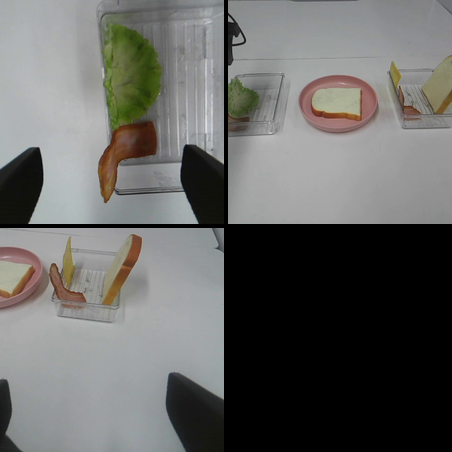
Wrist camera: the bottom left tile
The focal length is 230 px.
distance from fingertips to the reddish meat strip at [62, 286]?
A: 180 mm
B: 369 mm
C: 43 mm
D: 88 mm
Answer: B
